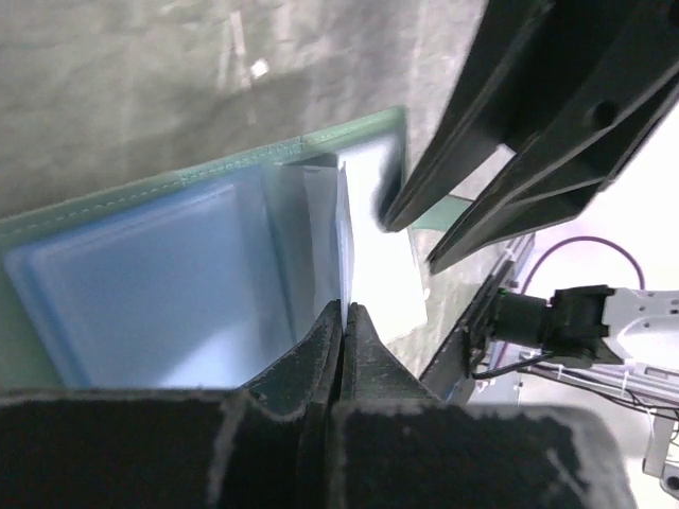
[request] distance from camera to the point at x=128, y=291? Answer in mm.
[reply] About 134mm.
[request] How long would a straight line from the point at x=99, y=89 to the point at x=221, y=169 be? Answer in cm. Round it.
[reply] About 4cm.
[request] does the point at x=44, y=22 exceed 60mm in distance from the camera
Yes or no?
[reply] Yes.
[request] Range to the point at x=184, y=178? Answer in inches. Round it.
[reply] About 6in.
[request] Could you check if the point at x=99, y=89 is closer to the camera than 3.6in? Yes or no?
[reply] No.
